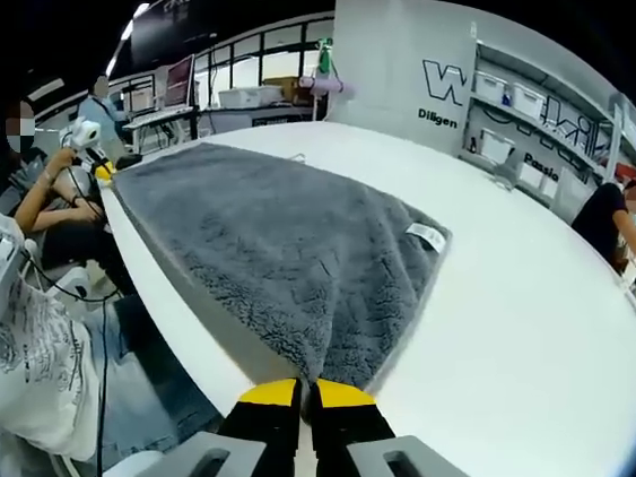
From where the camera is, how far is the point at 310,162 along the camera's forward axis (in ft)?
1.676

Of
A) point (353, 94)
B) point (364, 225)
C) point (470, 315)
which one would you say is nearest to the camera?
point (470, 315)

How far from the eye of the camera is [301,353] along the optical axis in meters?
0.122

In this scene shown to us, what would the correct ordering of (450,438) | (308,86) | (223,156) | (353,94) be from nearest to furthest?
(450,438) < (223,156) < (308,86) < (353,94)

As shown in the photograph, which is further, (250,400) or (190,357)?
(190,357)

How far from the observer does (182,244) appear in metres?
0.211

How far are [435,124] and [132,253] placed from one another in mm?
2828

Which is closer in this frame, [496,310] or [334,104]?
[496,310]

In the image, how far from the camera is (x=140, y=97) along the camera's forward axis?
12.271 feet

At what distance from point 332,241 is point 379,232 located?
0.181 ft

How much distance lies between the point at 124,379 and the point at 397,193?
58.3 centimetres

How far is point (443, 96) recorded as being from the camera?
6.593ft

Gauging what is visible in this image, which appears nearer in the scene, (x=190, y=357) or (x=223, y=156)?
(x=190, y=357)

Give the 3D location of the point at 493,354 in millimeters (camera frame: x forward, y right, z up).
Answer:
(151, 159, -96)

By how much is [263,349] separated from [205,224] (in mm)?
156

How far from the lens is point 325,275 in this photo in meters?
0.186

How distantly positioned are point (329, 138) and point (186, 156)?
48.5 centimetres

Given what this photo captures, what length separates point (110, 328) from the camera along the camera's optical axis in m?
0.342

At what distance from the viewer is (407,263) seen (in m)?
0.215

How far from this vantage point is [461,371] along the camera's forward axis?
0.460 ft

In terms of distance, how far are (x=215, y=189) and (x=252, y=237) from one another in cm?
15.0

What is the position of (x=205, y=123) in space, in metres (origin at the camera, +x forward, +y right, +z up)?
(2.445, -1.341, 1.448)

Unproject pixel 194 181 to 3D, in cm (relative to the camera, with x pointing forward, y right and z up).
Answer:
(35.0, -20.1, 10.0)
